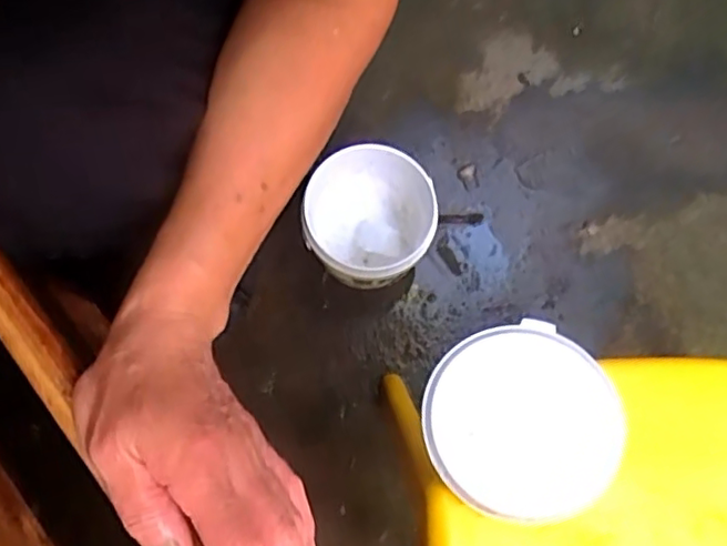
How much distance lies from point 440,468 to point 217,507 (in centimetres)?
18.5

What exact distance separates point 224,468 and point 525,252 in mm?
517

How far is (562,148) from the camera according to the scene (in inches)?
30.25

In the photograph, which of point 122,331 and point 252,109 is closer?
point 122,331

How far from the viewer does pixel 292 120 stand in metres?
0.357

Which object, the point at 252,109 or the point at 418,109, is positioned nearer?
the point at 252,109

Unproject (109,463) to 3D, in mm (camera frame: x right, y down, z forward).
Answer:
(-108, 81, 287)

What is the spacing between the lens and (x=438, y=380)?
0.450 m

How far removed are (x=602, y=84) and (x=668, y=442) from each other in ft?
1.527

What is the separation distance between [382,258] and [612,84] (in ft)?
1.115

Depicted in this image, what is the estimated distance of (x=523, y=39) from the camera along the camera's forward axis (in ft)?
2.626

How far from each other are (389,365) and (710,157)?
0.436 metres

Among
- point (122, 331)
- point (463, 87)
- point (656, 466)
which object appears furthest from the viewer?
point (463, 87)

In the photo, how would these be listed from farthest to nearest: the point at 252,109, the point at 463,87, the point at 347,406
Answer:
the point at 463,87 > the point at 347,406 > the point at 252,109

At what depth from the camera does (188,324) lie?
0.329m

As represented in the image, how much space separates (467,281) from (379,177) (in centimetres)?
14.6

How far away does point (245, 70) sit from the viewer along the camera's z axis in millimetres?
357

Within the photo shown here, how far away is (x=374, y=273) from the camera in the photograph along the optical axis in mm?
622

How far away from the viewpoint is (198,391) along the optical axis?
31.4 centimetres

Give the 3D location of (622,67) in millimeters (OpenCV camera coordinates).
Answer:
(297, -236, 778)

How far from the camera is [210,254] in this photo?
0.341 m

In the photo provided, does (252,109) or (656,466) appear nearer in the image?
(252,109)

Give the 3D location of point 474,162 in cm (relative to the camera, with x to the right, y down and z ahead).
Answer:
(12.6, -12.5, 76.4)
